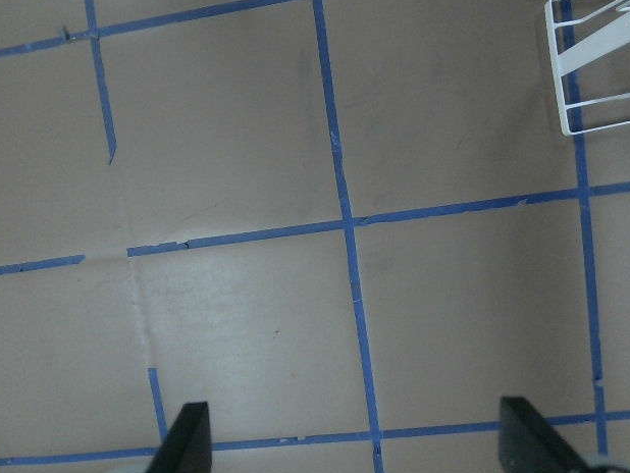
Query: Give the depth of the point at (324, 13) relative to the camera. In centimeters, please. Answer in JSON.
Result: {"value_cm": 48.2}
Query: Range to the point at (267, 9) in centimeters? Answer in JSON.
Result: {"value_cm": 48.8}
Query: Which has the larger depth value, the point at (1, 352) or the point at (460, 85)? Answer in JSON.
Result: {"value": "point at (1, 352)"}
